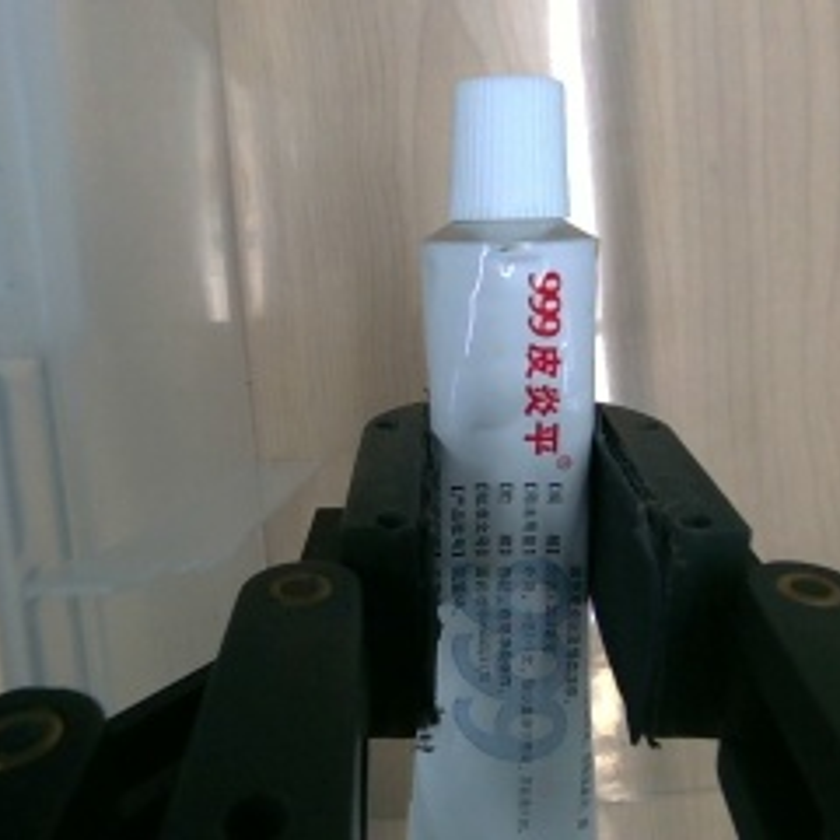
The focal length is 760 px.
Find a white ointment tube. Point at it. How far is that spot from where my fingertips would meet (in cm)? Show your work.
Where the fingertips would meet: pixel (506, 463), depth ≈ 11.2 cm
White ointment tube: pixel (505, 460), depth ≈ 9.4 cm
Forward = object depth − fingertip depth = 9.4 − 11.2 = -1.8 cm
Right of the fingertips ≈ -0.2 cm
Down from the fingertips ≈ -0.2 cm
Distance = √(forward² + right² + down²) = √((-1.8)² + (-0.2)² + (-0.2)²) = 1.8 cm
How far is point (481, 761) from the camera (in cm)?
9.9
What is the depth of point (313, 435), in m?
0.184
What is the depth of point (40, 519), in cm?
18.5
